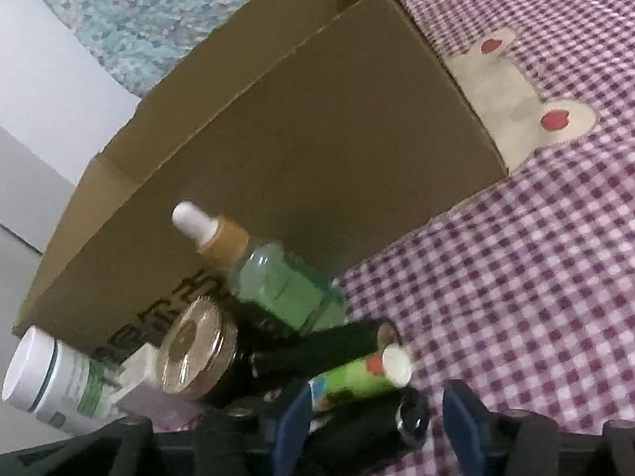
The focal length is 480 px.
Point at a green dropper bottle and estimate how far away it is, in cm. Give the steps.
Pixel: (262, 274)
Edge pixels: (240, 300), (273, 241)
Apparent size = √((273 - 240)² + (300 - 241)²) = 68 px
Real size ≈ 3.2 cm
Depth = focal length × real size / apparent size = 480 × 3.2 / 68 = 22.6 cm
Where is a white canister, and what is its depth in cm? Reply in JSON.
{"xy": [53, 382], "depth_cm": 23.8}
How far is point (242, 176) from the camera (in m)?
0.211
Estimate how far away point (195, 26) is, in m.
1.287
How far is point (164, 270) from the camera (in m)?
0.246
